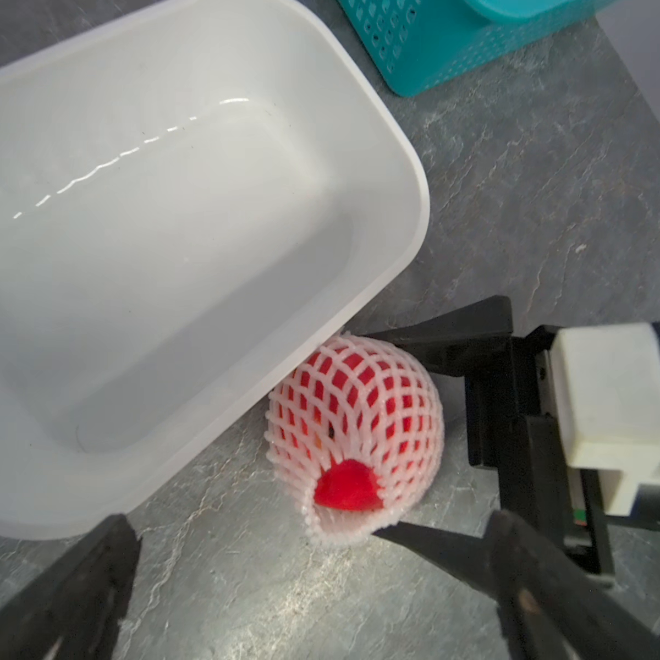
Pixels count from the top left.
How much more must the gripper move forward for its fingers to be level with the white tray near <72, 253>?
13.7 cm

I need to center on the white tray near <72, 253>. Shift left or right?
left

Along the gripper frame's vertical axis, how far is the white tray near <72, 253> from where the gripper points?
up by 2.9 cm

